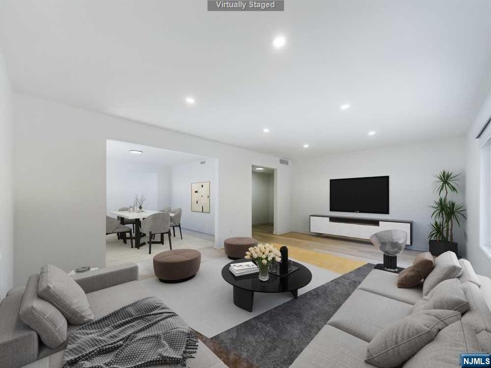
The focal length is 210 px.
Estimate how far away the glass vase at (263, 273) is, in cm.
257.6
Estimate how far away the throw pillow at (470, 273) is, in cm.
173.9
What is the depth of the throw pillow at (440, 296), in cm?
133.4
